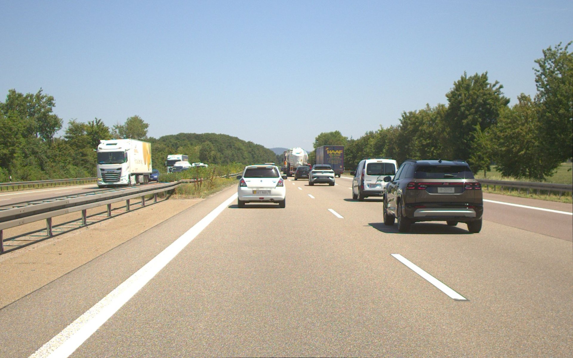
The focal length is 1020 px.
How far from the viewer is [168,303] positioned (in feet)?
36.6

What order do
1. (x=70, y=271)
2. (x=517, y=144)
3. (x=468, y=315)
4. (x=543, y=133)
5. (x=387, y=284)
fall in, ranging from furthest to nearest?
(x=517, y=144), (x=543, y=133), (x=70, y=271), (x=387, y=284), (x=468, y=315)

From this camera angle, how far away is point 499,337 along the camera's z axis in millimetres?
9178

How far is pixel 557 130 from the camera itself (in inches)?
2471

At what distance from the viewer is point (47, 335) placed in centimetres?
912

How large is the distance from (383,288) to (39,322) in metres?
4.57

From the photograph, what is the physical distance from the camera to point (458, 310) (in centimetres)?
1082

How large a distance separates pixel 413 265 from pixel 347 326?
595 cm

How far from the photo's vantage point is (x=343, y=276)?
14.1 m

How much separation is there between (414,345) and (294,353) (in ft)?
3.53

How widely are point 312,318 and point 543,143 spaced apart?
189 ft

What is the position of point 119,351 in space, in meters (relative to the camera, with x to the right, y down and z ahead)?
(-1.35, 1.42, 8.33)

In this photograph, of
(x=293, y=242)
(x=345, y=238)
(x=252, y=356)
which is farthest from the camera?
(x=345, y=238)

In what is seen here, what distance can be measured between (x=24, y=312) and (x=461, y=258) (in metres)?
8.56

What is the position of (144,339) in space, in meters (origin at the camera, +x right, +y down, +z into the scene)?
(-1.23, 1.43, 8.97)

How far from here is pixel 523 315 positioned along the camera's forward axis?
413 inches

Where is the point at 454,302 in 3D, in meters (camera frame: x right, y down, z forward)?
(1.90, 1.41, 11.44)

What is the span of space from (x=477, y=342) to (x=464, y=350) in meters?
0.43

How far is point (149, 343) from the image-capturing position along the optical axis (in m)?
8.71

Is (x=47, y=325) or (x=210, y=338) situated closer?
(x=210, y=338)

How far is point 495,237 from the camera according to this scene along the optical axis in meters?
21.9

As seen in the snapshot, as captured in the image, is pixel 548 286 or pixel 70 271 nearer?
pixel 548 286

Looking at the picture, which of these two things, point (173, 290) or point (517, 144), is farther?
point (517, 144)
